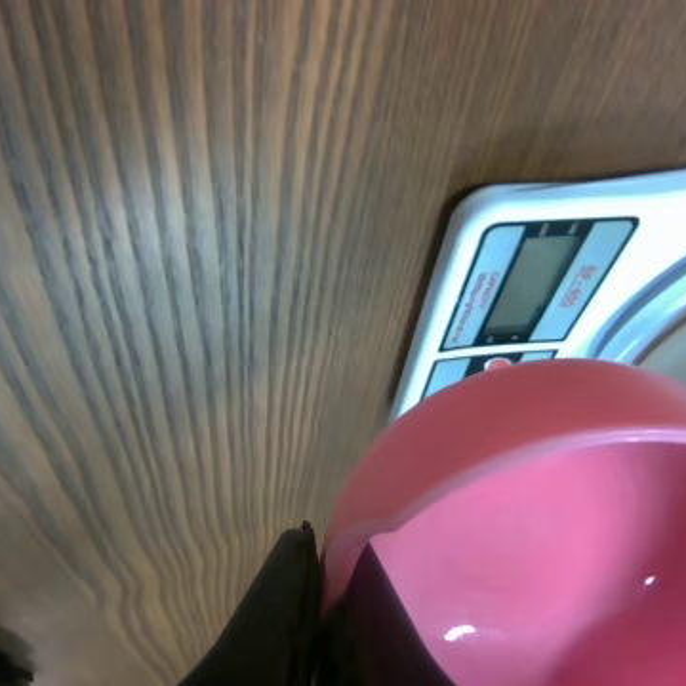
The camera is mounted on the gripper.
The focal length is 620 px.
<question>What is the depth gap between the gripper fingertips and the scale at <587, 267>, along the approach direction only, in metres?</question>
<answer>Around 0.14 m to go.</answer>
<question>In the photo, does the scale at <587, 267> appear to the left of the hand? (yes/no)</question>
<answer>no</answer>
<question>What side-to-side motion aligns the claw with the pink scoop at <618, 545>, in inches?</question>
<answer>Estimate: 2 in to the right.</answer>
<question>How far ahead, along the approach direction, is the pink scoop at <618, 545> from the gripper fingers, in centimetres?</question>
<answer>Around 1 cm to go.</answer>
